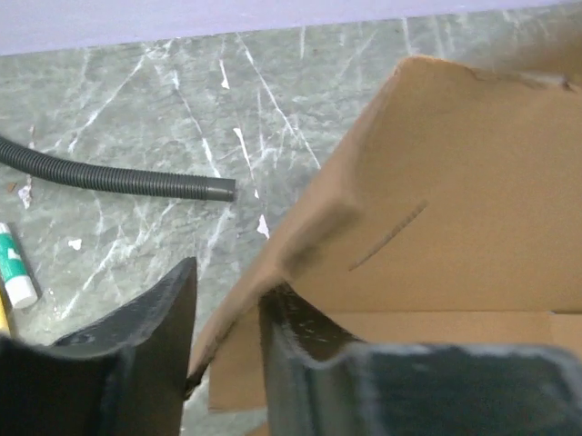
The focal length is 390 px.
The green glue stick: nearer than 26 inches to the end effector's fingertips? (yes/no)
Yes.

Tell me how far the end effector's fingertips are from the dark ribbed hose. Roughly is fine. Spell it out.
Eleven inches.

